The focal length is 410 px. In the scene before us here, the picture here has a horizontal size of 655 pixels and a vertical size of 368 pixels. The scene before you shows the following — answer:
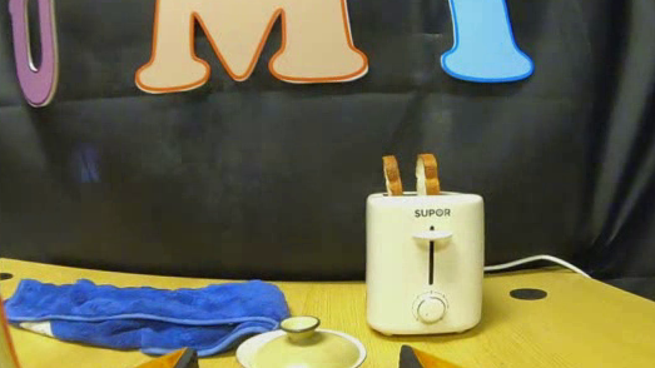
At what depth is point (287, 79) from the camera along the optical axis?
630 mm

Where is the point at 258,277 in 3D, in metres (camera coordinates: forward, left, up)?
(0.697, 0.123, -0.193)

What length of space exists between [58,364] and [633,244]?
0.914 m

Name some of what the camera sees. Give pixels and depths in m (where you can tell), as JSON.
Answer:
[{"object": "blue cloth", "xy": [145, 313], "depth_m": 0.389}, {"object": "teacup", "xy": [299, 359], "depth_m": 0.245}, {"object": "toaster", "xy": [425, 264], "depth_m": 0.405}, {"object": "table", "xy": [628, 359]}]

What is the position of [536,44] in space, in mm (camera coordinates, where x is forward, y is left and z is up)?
(610, -381, 282)

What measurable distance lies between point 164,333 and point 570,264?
26.78 inches

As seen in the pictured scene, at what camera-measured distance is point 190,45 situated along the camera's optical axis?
0.613 m

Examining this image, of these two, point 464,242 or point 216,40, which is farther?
point 216,40

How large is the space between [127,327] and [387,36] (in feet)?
2.024

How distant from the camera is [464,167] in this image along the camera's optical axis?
2.097ft

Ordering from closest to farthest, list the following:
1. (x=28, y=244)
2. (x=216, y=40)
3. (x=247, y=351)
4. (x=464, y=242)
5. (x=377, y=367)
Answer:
(x=247, y=351), (x=377, y=367), (x=464, y=242), (x=216, y=40), (x=28, y=244)

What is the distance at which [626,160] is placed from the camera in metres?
0.584

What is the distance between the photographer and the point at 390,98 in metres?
0.637

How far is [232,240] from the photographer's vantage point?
2.249 ft

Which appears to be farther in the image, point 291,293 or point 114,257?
point 114,257

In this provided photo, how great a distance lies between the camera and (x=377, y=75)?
0.633m

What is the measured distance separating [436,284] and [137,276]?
0.563 meters

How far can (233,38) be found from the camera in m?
0.614
